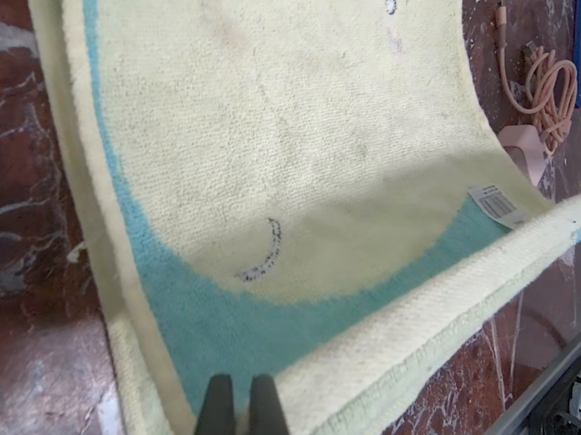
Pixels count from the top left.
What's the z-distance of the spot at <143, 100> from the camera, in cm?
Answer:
13.4 centimetres
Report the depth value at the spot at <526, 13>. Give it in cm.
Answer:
41.8 centimetres
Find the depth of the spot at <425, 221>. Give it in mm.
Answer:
208 millimetres
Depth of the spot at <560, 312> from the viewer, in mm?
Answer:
483 millimetres
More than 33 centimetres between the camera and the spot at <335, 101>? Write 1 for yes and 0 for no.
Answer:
0
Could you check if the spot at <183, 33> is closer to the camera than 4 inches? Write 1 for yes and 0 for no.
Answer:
0
